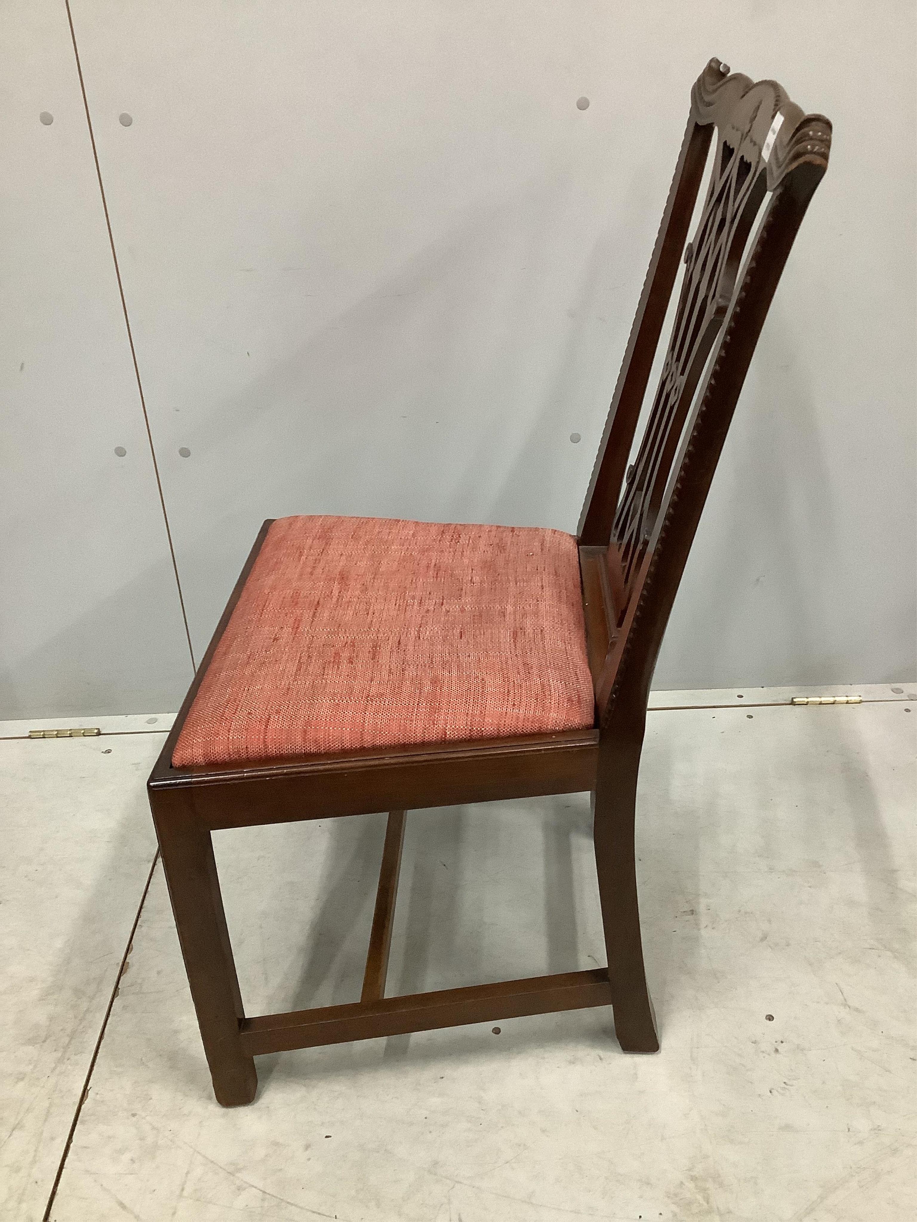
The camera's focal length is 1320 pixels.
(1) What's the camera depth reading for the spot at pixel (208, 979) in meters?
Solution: About 1.29 metres
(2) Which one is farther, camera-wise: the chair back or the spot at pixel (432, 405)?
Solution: The spot at pixel (432, 405)
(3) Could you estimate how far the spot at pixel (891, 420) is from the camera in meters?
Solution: About 1.80 metres
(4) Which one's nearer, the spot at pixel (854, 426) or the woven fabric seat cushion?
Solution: The woven fabric seat cushion
